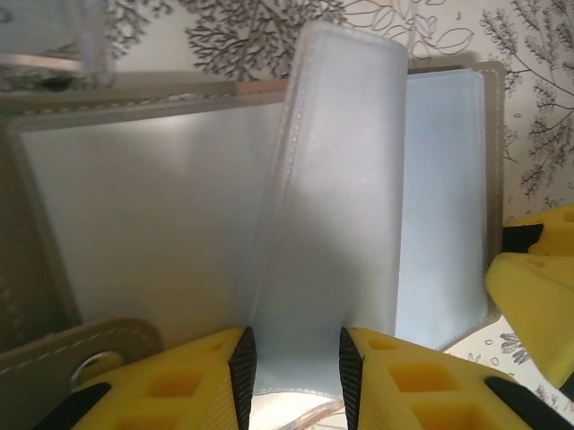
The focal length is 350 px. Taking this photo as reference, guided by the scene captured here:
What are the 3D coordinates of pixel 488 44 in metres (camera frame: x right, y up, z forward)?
(0.077, 0.067, 0.134)

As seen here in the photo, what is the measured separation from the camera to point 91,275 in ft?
0.246

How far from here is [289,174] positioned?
90mm

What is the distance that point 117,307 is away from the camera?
0.078 meters

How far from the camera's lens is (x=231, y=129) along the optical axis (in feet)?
0.280

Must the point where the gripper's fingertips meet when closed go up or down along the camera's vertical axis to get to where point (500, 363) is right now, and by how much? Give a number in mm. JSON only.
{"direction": "down", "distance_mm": 34}

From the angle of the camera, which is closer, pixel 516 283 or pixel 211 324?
pixel 211 324

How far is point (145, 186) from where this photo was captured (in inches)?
3.01

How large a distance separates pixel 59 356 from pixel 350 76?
0.319 ft

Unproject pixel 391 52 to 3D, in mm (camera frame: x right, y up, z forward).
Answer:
(31, 51, 107)

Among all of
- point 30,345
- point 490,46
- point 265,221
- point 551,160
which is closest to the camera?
point 30,345

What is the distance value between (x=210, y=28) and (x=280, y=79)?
0.071 ft

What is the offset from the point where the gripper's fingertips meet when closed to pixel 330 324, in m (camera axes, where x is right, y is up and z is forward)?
(0.010, 0.003, 0.007)

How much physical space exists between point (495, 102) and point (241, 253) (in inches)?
4.12

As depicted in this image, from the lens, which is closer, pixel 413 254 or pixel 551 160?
pixel 413 254

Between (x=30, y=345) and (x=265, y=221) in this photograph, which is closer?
(x=30, y=345)

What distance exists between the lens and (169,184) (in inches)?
3.09

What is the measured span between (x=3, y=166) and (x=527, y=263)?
0.146 meters

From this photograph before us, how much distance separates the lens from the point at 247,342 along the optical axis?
86 mm

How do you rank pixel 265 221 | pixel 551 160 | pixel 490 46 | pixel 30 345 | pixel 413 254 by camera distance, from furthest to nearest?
pixel 551 160 → pixel 490 46 → pixel 413 254 → pixel 265 221 → pixel 30 345

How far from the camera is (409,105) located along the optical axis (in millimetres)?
105

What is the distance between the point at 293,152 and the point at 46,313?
6.6 cm

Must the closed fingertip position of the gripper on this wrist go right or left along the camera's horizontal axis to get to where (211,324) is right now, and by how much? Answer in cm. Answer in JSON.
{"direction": "left", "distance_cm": 2.2}

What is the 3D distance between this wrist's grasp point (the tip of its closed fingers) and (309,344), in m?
0.007

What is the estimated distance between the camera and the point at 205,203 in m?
0.082

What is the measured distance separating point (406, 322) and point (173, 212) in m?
0.084

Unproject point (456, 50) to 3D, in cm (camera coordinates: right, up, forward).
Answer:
(6.1, 6.0, 12.7)
